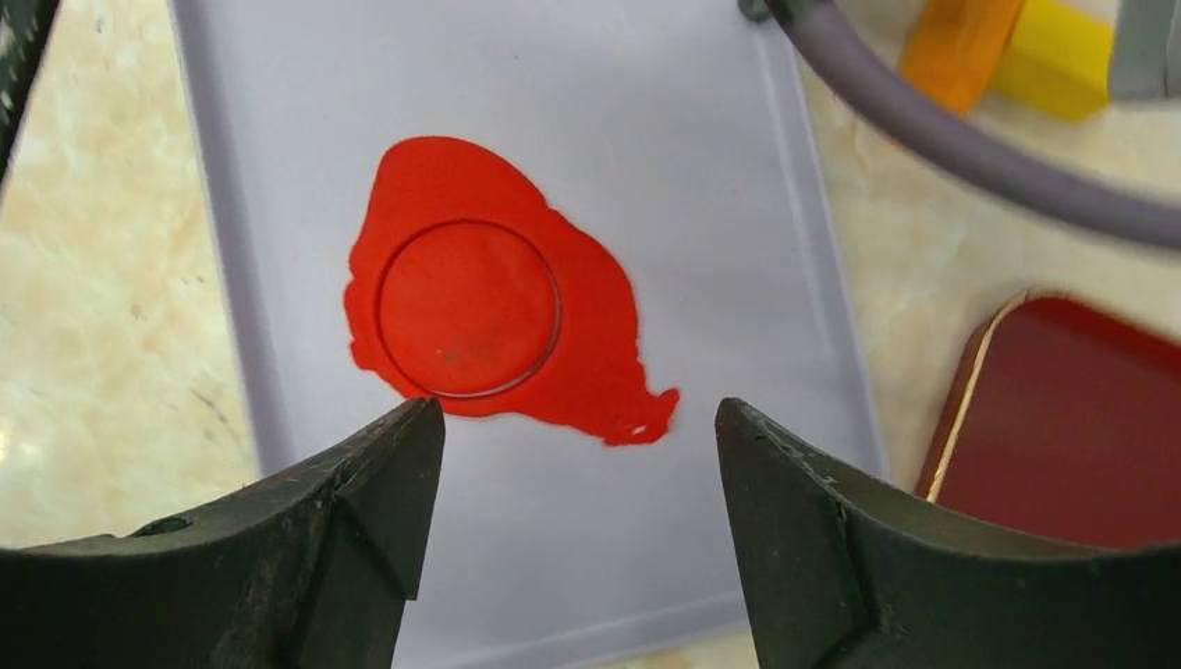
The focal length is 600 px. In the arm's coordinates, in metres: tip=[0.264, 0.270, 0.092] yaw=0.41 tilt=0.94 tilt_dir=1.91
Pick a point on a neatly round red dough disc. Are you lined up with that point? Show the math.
Neatly round red dough disc: at (470, 305)
Where the gripper would land if lowered vertically: (558, 408)
Gap right in the picture ≈ -0.033 m
Gap up in the picture ≈ 0.039 m
Picture right, in the arm's axes = (cos(yaw), sin(yaw)) = (cos(0.41), sin(0.41)) = (0.917, 0.399)
Picture up, in the arm's axes = (-sin(yaw), cos(yaw)) = (-0.399, 0.917)
Move = gap right * picture right + gap up * picture up = -0.033 * (0.917, 0.399) + 0.039 * (-0.399, 0.917) = (-0.046, 0.023) m
Target = tip + move = (0.264, 0.270) + (-0.046, 0.023) = (0.218, 0.293) m
Distance to move = sqrt((-0.046)^2 + 0.023^2) = 0.051 m
Lined up (within 0.02 m)? 0.051 >= 0.02, so no
